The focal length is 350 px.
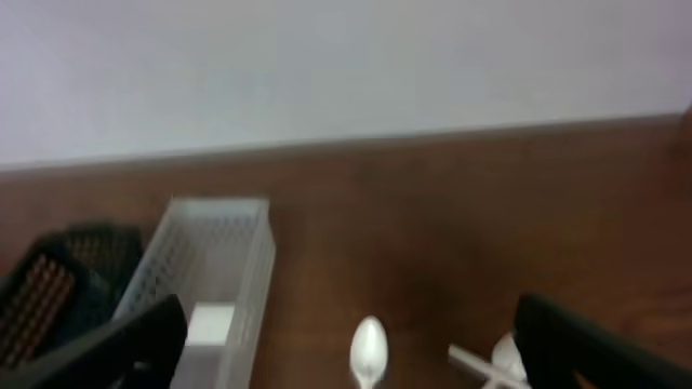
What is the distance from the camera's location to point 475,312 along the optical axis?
15.30 inches

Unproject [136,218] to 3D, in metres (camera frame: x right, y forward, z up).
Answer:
(-0.316, 0.535, -0.040)

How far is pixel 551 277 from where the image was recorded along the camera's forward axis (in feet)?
1.340

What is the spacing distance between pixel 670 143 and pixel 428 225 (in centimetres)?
41.7

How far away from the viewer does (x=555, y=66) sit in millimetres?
524

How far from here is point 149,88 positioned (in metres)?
0.530

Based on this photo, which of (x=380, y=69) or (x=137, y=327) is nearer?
(x=137, y=327)

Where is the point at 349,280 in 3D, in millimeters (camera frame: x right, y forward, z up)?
(8, 430, -107)

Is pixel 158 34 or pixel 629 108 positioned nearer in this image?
pixel 158 34

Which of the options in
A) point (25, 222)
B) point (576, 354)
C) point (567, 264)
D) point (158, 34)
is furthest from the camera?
point (25, 222)

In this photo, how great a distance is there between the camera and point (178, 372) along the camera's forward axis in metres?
0.372

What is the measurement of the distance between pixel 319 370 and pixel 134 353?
325 millimetres

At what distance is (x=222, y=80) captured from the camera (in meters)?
0.524

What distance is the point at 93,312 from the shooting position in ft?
1.387

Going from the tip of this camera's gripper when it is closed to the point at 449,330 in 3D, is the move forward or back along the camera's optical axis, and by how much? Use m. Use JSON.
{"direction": "forward", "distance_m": 0.283}

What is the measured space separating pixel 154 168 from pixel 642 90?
0.825 meters

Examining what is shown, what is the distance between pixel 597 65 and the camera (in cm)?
52.4

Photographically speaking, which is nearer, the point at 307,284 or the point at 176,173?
the point at 307,284

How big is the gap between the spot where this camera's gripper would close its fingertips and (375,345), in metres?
0.303

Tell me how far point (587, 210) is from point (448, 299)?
241mm

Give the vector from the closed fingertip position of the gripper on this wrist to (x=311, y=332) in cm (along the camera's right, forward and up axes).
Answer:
(-3.4, 29.5, -12.0)

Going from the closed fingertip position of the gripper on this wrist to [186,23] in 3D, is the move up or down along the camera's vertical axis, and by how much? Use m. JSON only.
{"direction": "up", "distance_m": 0.261}

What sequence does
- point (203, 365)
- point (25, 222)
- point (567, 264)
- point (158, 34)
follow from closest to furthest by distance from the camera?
1. point (203, 365)
2. point (567, 264)
3. point (158, 34)
4. point (25, 222)

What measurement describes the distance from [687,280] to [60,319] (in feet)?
2.373

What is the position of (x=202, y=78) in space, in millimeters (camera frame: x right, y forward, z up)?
(-209, 522, 171)

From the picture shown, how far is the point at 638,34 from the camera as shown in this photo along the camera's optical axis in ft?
1.618

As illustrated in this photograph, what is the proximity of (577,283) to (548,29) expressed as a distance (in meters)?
0.343
